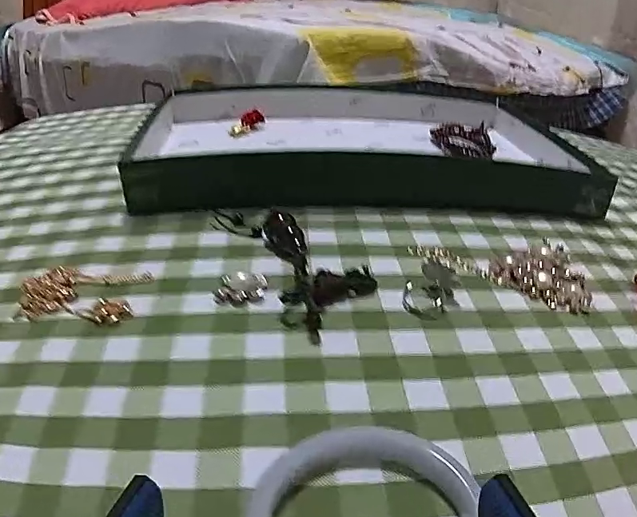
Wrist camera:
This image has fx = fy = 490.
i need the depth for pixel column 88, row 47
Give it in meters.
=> ~1.128 m
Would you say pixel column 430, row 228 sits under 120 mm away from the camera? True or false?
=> false
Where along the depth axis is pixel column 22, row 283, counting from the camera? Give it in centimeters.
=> ~22.1 cm
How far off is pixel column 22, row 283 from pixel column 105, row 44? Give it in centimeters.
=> ~106.3 cm
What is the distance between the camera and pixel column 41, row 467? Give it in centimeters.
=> ~13.3 cm
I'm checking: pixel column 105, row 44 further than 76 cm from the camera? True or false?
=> true
